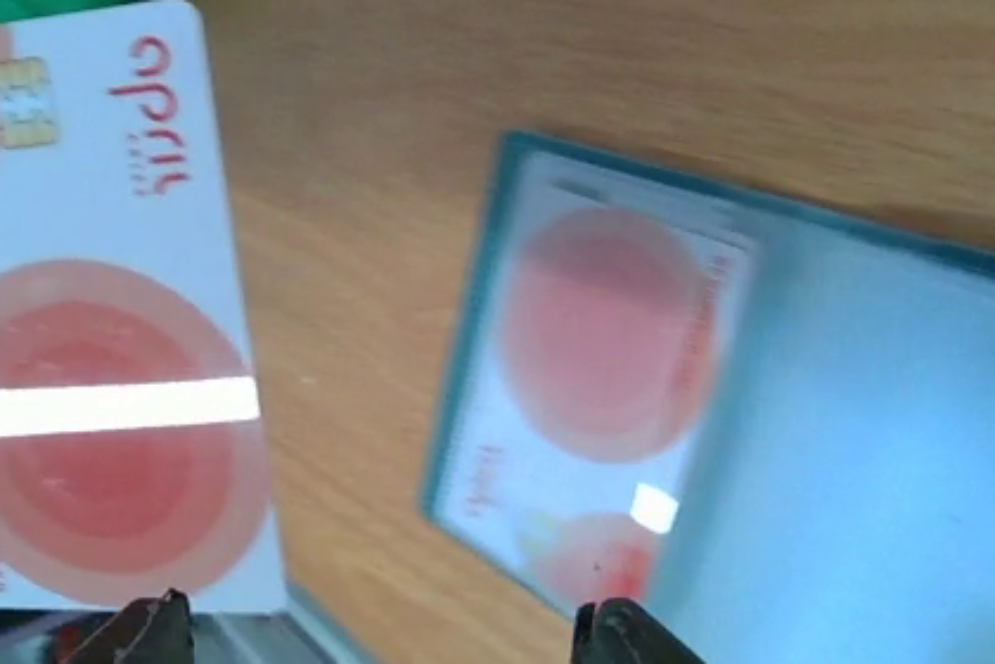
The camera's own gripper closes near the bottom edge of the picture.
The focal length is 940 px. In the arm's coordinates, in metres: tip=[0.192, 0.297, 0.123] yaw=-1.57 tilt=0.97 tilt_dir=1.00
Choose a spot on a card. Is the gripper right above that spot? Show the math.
Card: at (39, 157)
Spot straight below the gripper: (825, 521)
Offset right in the picture ≈ -0.048 m
Offset up in the picture ≈ 0.055 m
Picture right, in the arm's axes = (cos(yaw), sin(yaw)) = (cos(-1.57), sin(-1.57)) = (0.001, -1.000)
Picture up, in the arm's axes = (-sin(yaw), cos(yaw)) = (1.000, 0.001)
Move = offset right × picture right + offset up × picture up = -0.048 × (0.001, -1.000) + 0.055 × (1.000, 0.001) = (0.055, 0.048) m
Goal = tip + move = (0.192, 0.297) + (0.055, 0.048) = (0.247, 0.345) m
Length of the move = √(0.055² + 0.048²) = 0.073 m
Lined up (within 0.02 m)? 0.073 ≥ 0.02, so no
